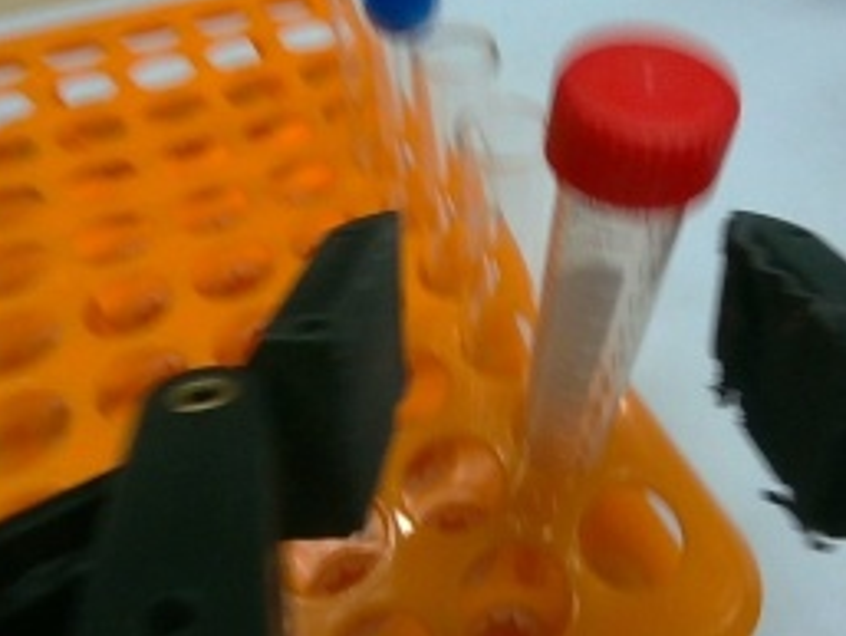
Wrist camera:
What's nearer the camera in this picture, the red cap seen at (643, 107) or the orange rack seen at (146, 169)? The red cap.
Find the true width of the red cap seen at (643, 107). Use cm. Approximately 2 cm.
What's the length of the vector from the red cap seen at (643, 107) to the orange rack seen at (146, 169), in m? Approximately 0.15 m.
